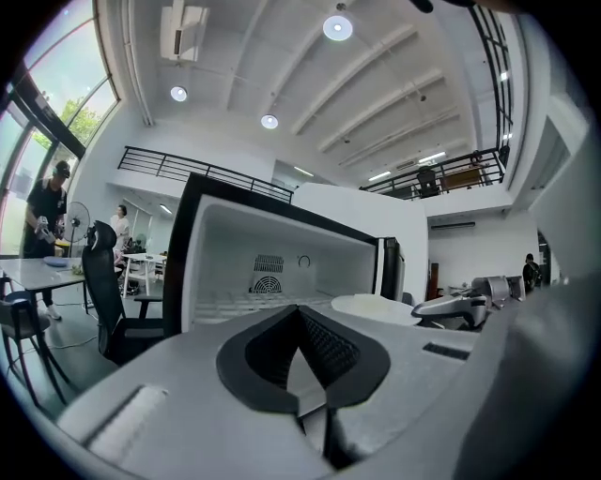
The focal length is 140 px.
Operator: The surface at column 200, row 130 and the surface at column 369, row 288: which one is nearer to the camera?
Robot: surface at column 369, row 288
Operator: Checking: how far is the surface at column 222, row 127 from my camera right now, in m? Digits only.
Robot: 3.43
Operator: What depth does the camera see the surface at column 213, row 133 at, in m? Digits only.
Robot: 3.33
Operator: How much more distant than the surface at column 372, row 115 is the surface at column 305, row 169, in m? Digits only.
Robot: 1.65
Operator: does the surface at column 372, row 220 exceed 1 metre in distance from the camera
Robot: yes
